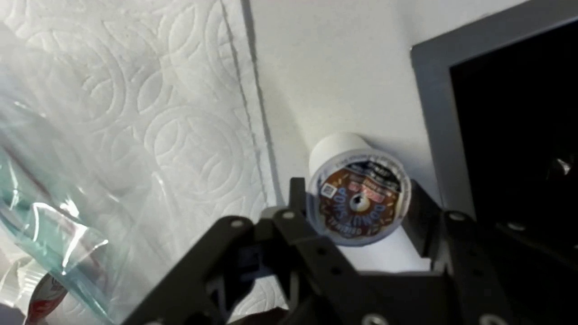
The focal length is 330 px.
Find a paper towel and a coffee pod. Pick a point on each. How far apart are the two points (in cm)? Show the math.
Paper towel: pixel (157, 52), depth ≈ 16.7 cm
Coffee pod: pixel (360, 183), depth ≈ 14.9 cm
Difference in the image plane ≈ 11.8 cm
Depth difference = 16.7 - 14.9 = 1.8 cm
Straight-line distance = √(difference in the image plane² + depth difference²) = √(11.8² + 1.8²) = 11.9 cm
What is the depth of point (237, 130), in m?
0.185
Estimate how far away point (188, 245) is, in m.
0.217
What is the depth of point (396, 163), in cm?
14.7
